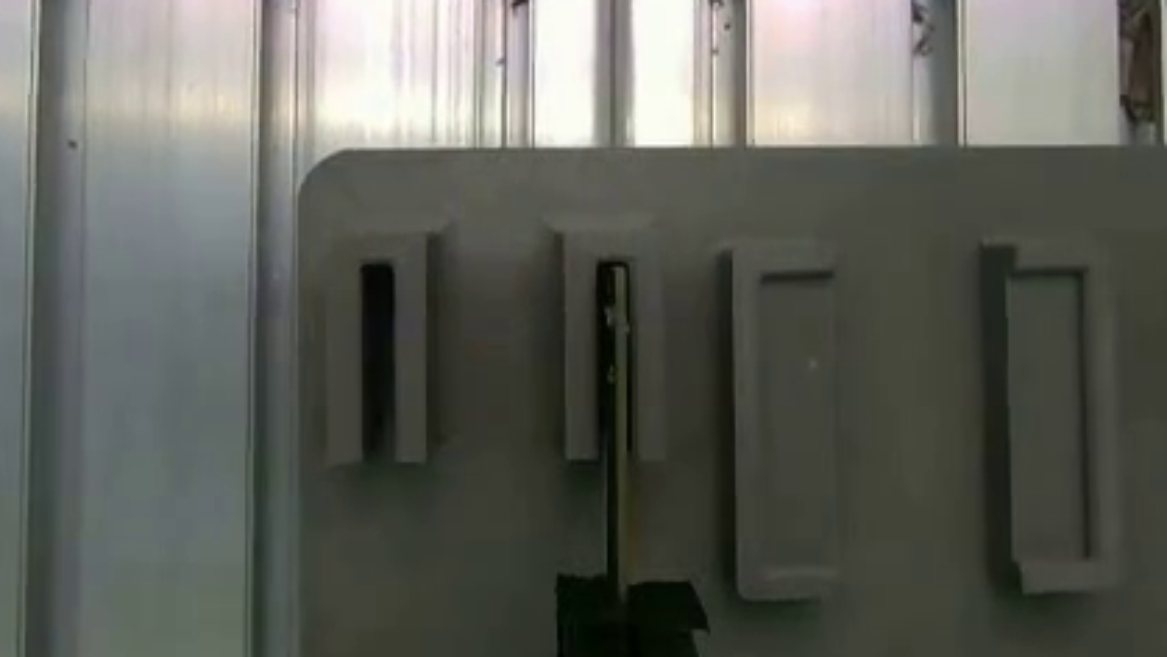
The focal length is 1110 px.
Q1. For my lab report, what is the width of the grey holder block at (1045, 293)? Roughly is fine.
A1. Approx. 2 centimetres

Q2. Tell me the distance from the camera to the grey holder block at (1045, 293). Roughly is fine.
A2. Approx. 19 centimetres

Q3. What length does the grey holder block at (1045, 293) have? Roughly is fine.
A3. Approx. 6 centimetres

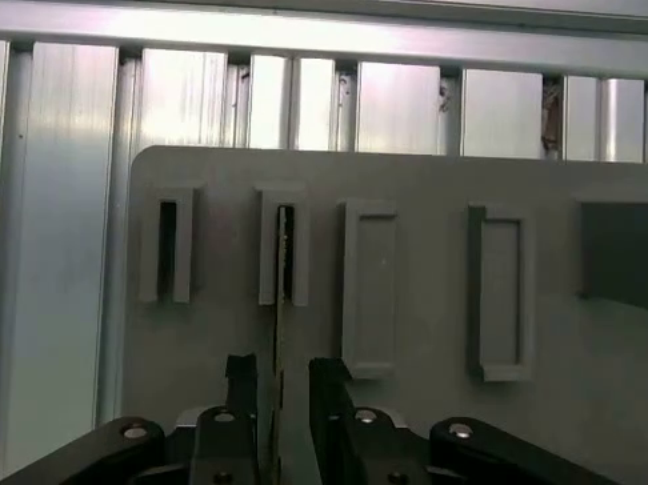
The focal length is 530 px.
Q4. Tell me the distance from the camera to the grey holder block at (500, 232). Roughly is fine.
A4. Approx. 18 centimetres

